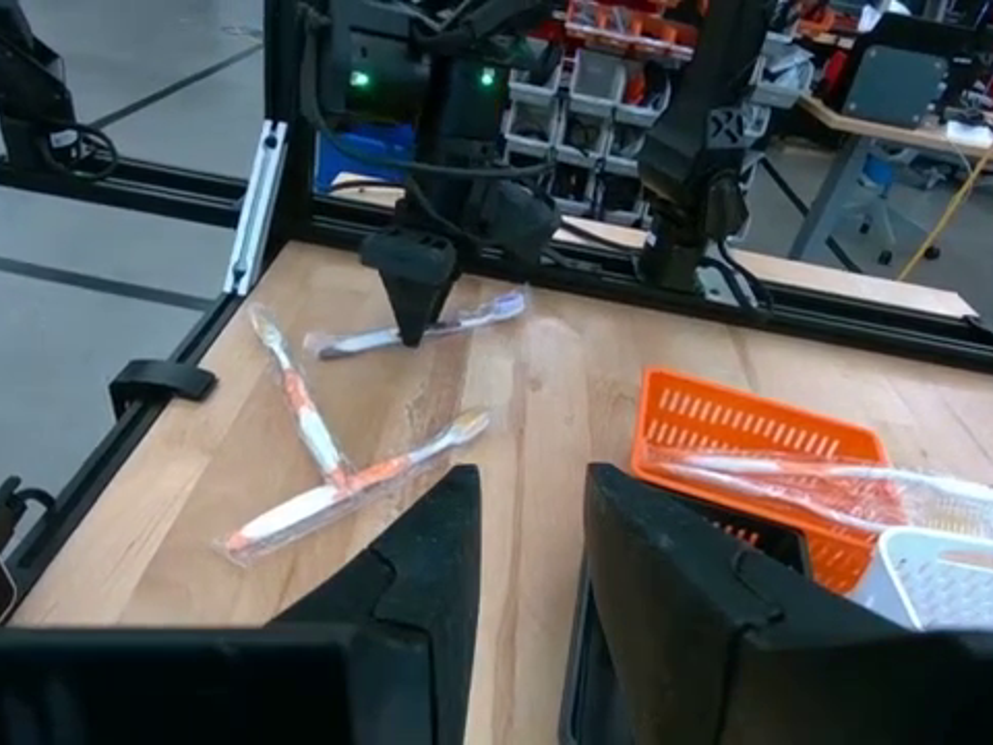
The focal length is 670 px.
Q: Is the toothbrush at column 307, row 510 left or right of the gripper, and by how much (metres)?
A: I'd say 0.097 metres to the left.
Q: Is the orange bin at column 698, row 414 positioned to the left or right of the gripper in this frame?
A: Going by the photo, right.
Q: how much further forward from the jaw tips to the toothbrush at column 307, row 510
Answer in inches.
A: Close to 8.6 inches.
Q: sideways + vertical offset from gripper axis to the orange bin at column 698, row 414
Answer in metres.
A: It's 0.143 metres to the right and 0.124 metres down in the gripper's frame.
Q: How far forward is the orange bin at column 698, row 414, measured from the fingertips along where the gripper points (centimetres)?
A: Approx. 30.9 centimetres.
